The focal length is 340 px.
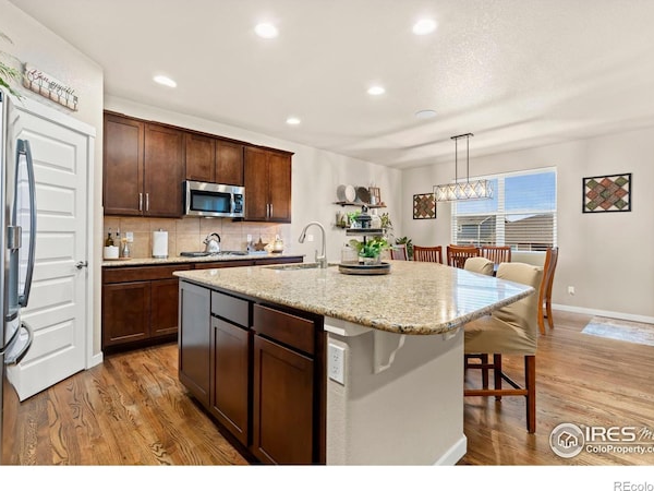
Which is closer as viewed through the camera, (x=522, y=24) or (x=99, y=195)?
(x=522, y=24)

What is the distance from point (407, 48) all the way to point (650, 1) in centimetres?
146

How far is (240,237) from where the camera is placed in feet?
15.4

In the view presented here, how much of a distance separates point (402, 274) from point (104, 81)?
10.6 ft

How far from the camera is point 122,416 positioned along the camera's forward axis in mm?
2096

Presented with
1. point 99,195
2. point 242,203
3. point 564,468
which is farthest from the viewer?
point 242,203

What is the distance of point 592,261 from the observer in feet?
15.4

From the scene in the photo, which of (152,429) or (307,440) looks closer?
(307,440)

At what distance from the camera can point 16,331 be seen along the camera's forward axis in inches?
52.4

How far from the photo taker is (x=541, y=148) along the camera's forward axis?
5153 millimetres

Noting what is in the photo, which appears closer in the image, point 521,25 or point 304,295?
point 304,295

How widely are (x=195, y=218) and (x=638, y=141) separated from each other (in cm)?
582

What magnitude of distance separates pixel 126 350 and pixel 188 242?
1.38 metres

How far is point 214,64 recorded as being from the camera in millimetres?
2870

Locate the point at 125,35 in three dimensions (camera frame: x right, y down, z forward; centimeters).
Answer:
(-146, -153, 248)

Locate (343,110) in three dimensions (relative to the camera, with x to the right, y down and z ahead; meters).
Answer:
(0.20, -1.54, 3.84)

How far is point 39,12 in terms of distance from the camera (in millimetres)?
2263

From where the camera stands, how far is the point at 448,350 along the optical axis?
1.68 m

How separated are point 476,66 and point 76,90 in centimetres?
328

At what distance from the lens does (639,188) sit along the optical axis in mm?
4311

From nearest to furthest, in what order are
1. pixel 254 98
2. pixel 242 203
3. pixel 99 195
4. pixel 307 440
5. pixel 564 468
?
1. pixel 564 468
2. pixel 307 440
3. pixel 99 195
4. pixel 254 98
5. pixel 242 203

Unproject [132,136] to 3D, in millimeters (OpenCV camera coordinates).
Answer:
(-1957, -1092, 3428)

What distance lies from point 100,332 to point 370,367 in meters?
2.87
